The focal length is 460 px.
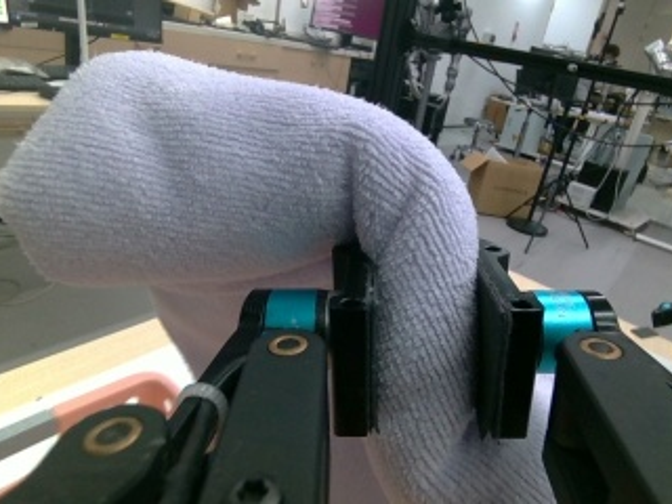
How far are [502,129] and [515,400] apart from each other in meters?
4.767

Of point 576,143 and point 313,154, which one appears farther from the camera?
point 576,143

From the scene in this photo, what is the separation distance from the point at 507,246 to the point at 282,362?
9.001 feet

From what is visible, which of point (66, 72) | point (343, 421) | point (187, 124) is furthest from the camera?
point (66, 72)

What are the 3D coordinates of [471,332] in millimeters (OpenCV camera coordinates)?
(26, 15, 84)

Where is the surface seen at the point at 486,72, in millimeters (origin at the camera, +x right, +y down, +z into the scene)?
(1514, -1809, 4470)

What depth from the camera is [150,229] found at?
0.310 feet

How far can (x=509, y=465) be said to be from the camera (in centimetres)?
8.1

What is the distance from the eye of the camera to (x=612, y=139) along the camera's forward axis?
3418mm

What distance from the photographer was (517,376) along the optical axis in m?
0.075

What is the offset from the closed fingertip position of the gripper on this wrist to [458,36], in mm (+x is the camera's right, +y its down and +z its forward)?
(341, -637, 1191)

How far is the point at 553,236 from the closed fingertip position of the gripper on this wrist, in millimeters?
3098

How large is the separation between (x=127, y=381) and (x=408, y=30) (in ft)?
4.429

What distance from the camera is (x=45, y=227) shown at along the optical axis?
9.4 centimetres

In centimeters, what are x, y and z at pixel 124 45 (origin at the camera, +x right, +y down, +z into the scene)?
(-79.7, -78.6, 178.9)

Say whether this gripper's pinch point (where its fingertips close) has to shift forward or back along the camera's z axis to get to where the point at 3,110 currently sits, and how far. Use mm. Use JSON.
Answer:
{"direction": "forward", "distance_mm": 1137}

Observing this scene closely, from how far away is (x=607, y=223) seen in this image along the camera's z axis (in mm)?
3286

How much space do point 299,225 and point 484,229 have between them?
9.436 feet

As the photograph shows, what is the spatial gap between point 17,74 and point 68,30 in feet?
0.826

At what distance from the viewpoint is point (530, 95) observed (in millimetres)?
3659

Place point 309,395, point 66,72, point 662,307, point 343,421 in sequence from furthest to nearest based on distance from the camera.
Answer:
point 66,72, point 662,307, point 343,421, point 309,395

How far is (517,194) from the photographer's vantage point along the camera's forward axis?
298.6 cm

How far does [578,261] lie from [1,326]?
105.38 inches

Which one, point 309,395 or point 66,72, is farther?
point 66,72

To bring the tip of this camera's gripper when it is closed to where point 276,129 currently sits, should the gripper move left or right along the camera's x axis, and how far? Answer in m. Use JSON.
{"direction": "left", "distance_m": 0.030}

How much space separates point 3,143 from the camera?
1.773 m

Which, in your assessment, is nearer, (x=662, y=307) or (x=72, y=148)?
(x=72, y=148)
